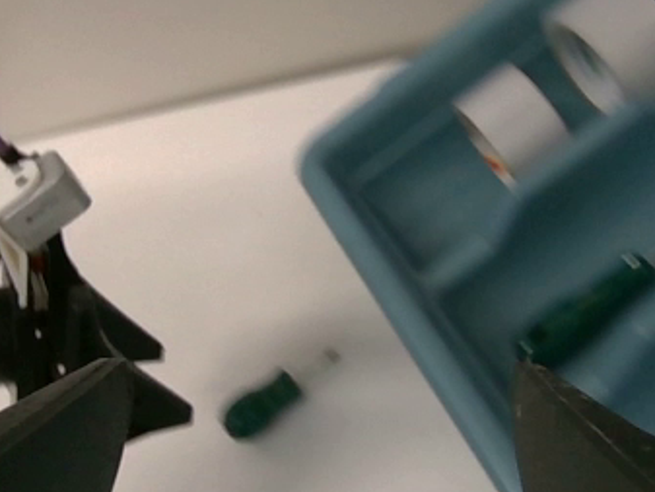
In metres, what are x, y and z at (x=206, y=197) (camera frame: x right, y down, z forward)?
(-0.111, -0.044, 0.714)

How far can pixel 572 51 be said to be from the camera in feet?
1.723

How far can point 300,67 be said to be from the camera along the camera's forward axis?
725mm

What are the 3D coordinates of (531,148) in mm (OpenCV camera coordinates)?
(129, -61, 483)

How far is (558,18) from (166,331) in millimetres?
395

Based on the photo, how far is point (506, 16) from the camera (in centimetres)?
52.8

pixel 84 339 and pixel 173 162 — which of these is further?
pixel 173 162

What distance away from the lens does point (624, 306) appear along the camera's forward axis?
46.0 cm

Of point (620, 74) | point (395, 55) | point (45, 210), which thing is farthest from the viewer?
point (395, 55)

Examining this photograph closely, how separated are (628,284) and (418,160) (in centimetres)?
18.1

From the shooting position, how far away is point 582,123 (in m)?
0.541

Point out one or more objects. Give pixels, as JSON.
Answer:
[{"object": "teal-blue divided plastic tray", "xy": [378, 210]}]

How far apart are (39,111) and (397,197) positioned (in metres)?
0.489

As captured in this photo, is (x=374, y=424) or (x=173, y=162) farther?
(x=173, y=162)

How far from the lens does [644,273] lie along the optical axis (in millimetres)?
459

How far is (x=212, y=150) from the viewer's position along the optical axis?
2.439 feet

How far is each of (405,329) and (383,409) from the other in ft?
0.350

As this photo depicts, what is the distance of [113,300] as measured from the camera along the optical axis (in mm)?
706
